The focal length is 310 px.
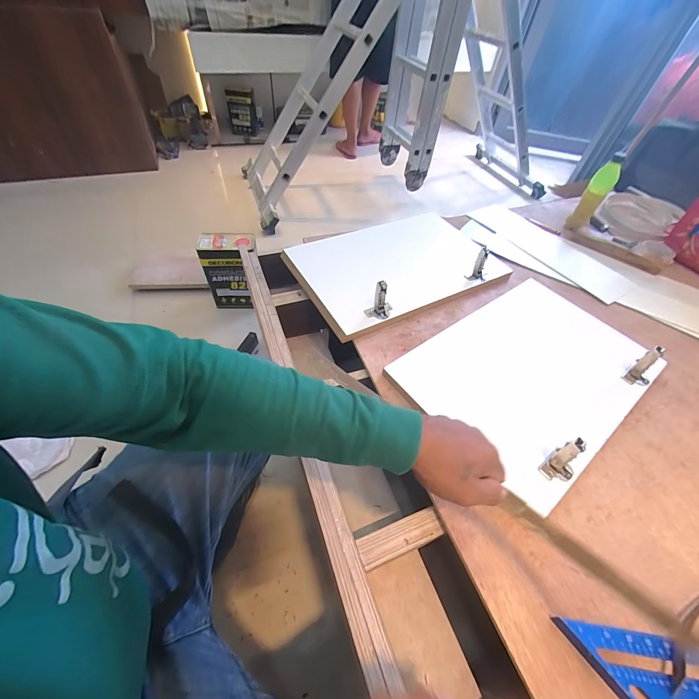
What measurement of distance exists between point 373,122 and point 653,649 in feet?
8.717

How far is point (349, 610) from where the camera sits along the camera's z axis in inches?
14.73

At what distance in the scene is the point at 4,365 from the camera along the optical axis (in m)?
0.185

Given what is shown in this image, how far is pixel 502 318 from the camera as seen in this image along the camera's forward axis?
0.683 m

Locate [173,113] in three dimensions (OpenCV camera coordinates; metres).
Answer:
(-1.022, -1.370, 1.809)

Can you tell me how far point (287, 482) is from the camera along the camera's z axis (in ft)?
2.474

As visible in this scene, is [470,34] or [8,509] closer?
[8,509]

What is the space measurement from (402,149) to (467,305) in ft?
4.559

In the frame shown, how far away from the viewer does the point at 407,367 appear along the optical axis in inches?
23.05

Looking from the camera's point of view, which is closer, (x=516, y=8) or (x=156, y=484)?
(x=156, y=484)

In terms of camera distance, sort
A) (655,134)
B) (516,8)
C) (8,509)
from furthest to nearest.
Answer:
1. (655,134)
2. (516,8)
3. (8,509)

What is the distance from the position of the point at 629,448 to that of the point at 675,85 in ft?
6.340

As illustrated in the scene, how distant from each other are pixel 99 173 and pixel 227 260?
47.02 inches

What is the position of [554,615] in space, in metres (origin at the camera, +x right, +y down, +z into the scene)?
(0.251, 0.326, 0.381)

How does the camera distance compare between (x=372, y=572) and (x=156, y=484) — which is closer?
(x=156, y=484)

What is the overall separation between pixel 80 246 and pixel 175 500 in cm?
163.5

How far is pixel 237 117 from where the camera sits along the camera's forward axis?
196.2cm

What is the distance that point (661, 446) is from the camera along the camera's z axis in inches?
21.19

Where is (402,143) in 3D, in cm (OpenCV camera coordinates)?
(28.2, -109.3, 165.3)

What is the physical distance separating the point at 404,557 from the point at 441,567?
0.250m

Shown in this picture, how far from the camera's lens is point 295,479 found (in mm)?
754

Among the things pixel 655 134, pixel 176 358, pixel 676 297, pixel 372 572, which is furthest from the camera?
pixel 655 134

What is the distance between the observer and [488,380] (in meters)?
0.589
